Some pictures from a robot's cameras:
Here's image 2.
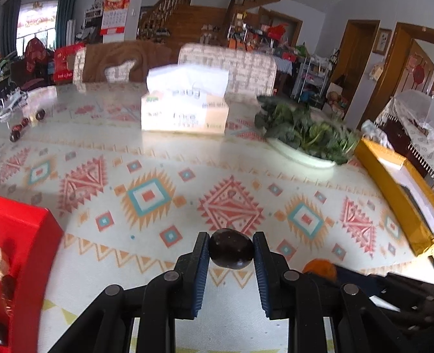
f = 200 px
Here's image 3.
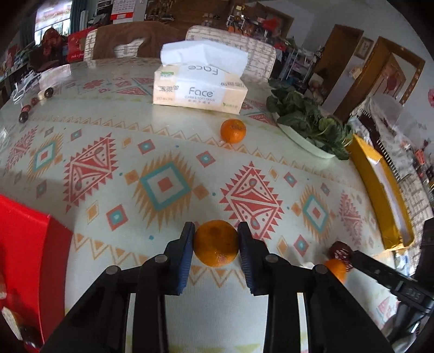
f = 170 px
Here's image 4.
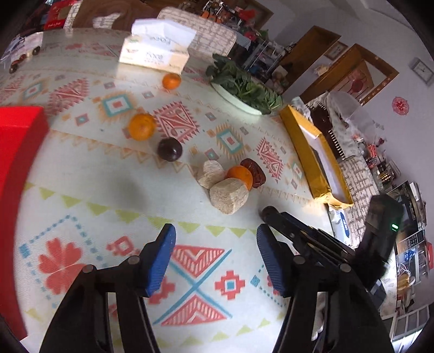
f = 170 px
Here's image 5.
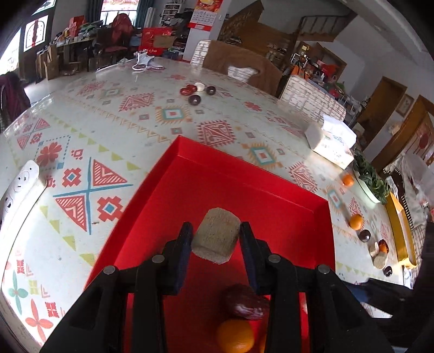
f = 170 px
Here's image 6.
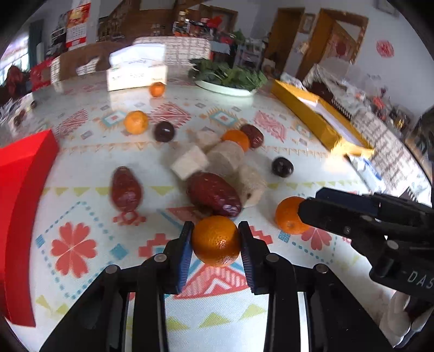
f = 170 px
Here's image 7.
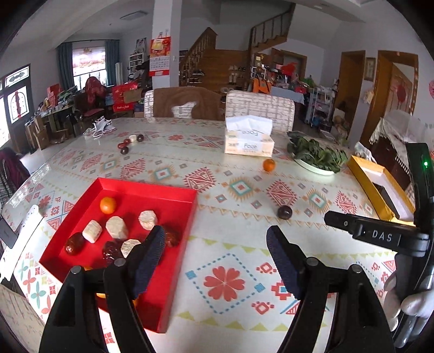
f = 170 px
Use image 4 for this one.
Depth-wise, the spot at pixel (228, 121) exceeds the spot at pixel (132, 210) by 15.1 cm.
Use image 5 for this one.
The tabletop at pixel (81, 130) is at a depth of 20.2 cm.
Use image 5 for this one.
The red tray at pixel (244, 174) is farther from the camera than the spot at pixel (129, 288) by 15.4 cm.
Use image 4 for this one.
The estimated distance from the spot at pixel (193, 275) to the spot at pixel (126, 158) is 13.8 cm.
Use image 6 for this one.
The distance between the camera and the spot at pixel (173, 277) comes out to 6.9 cm.
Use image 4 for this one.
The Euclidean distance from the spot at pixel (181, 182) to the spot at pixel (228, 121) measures 16.8 cm.
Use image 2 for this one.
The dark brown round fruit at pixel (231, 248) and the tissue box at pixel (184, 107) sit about 23.7 cm from each other.
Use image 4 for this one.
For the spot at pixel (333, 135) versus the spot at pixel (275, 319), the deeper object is the spot at pixel (333, 135).
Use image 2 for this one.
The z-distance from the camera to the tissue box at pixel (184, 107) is 28.5 cm.
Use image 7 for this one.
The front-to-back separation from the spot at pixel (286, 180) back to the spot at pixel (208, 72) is 286.1 cm.
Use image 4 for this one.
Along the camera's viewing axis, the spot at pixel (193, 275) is 14.0 cm out.
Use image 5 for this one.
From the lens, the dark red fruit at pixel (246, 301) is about 11.0 cm away.
